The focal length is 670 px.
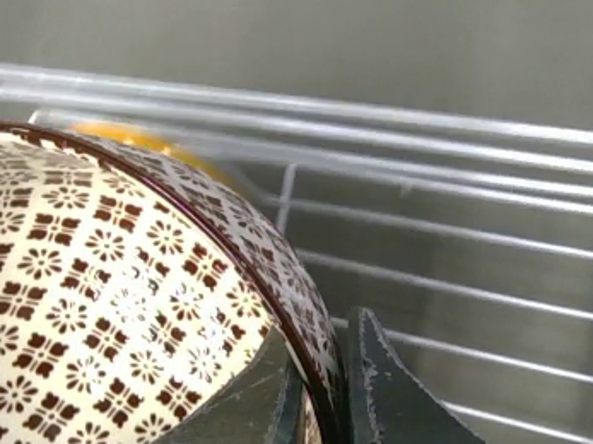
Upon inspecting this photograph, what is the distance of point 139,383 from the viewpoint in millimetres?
171

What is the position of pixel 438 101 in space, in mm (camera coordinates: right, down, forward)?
(81, -68, 376)

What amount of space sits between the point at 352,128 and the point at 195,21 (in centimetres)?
13.9

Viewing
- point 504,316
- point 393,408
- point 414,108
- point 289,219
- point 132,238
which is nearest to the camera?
point 393,408

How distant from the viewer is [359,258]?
38.8 centimetres

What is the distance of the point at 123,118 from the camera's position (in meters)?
0.47

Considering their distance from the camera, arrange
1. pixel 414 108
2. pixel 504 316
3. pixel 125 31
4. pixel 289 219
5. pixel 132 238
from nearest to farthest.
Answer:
pixel 132 238, pixel 504 316, pixel 414 108, pixel 289 219, pixel 125 31

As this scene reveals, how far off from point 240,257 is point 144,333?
0.244 ft

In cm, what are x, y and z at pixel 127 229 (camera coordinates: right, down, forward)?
(-4.0, 0.2, 16.4)

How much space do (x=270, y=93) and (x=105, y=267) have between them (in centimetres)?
27.0

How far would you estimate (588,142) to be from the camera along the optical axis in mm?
335

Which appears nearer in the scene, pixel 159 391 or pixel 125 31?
pixel 159 391

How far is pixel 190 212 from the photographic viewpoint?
0.365 ft

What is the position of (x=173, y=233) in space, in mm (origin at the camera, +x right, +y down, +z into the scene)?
(-29, 3, 160)

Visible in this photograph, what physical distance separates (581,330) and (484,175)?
0.10 metres

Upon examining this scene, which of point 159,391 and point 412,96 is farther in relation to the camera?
point 412,96

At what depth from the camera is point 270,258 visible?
0.381 ft

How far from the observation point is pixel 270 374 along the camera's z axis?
102 mm

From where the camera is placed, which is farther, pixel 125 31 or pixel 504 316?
pixel 125 31

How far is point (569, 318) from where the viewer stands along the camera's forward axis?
0.34 m

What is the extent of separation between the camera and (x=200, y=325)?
0.17 m

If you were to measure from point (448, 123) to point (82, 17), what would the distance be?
0.931 ft

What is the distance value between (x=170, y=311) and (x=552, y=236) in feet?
0.79
